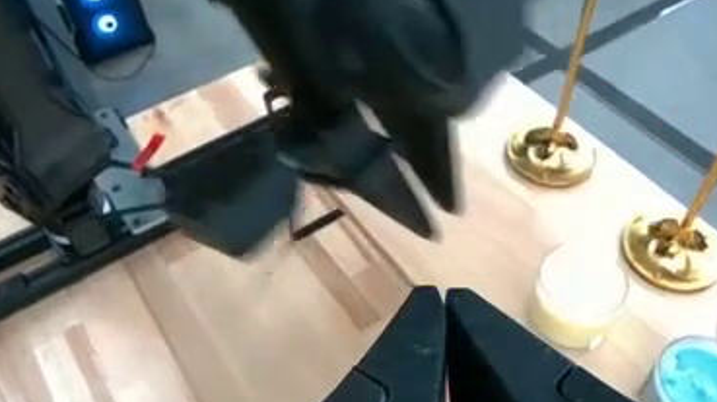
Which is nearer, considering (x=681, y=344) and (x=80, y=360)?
(x=681, y=344)

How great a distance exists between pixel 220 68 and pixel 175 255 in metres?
1.638

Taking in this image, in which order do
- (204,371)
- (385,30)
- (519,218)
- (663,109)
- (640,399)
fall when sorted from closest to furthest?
(385,30) < (640,399) < (519,218) < (204,371) < (663,109)

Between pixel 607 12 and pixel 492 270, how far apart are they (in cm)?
220.1

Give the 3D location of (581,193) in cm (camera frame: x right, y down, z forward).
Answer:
(16.5, -0.6, 45.8)

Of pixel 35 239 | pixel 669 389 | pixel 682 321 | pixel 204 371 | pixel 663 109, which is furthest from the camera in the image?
pixel 663 109

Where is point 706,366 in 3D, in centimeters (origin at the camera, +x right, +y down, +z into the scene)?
(18.7, 8.9, 32.7)

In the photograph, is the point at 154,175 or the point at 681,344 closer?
the point at 681,344

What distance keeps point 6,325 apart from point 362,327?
0.319 meters

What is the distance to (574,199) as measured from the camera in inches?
17.85

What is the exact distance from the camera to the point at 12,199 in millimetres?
535

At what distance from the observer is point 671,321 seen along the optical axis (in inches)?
15.17

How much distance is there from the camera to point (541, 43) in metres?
2.201

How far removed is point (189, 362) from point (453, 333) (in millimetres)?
498

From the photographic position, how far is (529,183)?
1.525ft

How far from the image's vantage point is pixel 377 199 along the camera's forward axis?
274 millimetres

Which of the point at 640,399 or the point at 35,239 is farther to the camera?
the point at 35,239

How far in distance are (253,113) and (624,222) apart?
1.467 feet

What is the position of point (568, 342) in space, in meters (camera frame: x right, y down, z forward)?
(0.127, 0.085, 0.372)

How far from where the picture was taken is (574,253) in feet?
1.233

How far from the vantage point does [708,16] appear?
89.19 inches

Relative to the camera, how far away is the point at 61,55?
62.58 inches

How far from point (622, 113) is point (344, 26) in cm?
193.6
